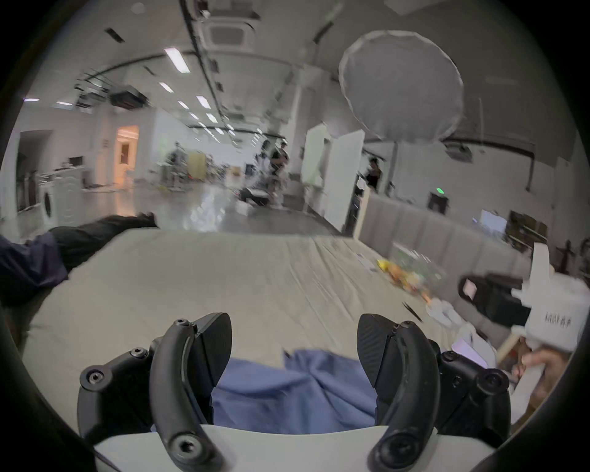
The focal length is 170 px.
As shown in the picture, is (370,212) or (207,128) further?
(207,128)

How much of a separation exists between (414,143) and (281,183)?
3.360 meters

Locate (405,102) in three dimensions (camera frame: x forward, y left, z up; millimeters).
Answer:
(754, -707, 863)

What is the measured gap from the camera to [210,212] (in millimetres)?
2976

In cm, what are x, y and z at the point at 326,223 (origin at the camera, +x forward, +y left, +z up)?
(359.5, -64.9, 26.9)

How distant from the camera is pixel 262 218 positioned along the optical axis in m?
3.112

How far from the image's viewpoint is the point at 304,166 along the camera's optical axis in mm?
4390

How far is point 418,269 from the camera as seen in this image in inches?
22.68

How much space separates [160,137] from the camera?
177.50 inches

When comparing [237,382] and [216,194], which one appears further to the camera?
[216,194]

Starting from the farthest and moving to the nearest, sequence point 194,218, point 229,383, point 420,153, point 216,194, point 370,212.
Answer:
1. point 420,153
2. point 216,194
3. point 194,218
4. point 370,212
5. point 229,383

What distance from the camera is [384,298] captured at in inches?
23.07

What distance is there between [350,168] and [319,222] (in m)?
1.309

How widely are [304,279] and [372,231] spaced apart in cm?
66.3

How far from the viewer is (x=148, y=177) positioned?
4.561 m

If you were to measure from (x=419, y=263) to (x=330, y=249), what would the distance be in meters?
0.487

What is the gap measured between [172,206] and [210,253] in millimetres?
3187

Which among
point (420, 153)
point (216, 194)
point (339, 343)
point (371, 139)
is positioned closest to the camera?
point (339, 343)

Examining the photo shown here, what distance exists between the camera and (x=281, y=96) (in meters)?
5.440

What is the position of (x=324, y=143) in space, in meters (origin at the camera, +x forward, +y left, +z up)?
(3.840, -0.715, 2.284)

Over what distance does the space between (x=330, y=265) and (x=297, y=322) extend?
391mm

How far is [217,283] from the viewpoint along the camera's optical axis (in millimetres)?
512

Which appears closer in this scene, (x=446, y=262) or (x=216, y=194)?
(x=446, y=262)
